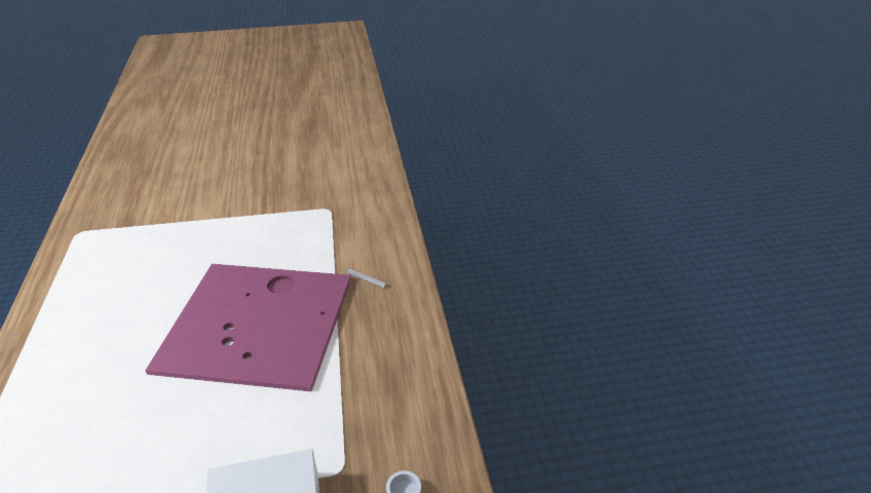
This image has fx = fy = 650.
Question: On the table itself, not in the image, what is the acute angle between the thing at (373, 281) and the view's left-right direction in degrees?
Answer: 31

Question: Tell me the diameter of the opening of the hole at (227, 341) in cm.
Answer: 1.5

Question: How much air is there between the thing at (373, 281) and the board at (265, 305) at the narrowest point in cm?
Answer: 0.7

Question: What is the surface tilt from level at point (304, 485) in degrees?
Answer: 0

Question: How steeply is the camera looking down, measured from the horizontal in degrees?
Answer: 39

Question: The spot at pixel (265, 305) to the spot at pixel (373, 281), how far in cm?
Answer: 14.3

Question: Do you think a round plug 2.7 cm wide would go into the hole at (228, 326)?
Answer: No.

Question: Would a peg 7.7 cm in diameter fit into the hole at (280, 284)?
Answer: No.

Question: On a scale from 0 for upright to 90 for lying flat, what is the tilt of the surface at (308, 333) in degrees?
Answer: 90

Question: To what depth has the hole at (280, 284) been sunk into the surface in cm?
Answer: 0.7

